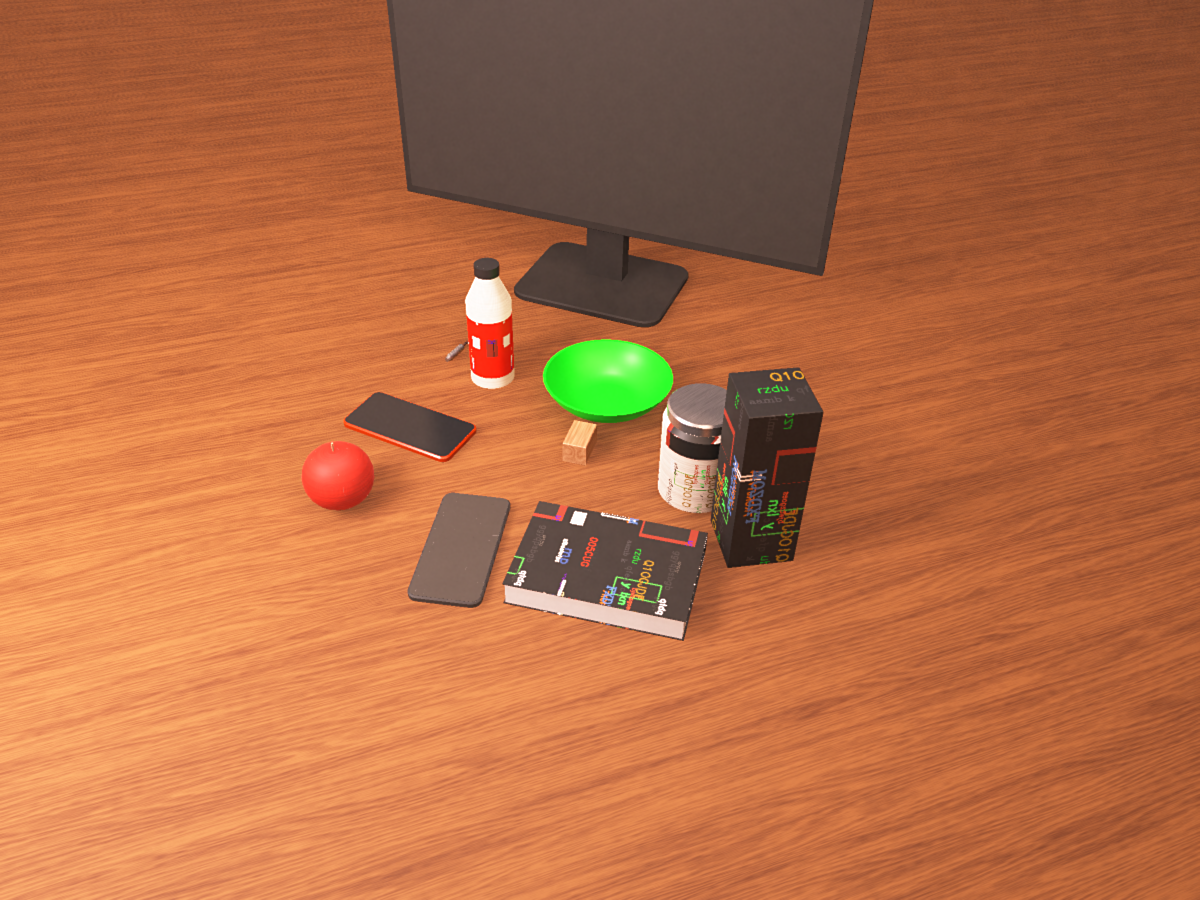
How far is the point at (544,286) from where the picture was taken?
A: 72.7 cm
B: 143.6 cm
B
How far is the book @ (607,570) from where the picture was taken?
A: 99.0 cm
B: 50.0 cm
A
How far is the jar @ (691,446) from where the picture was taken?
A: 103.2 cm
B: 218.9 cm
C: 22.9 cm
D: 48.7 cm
A
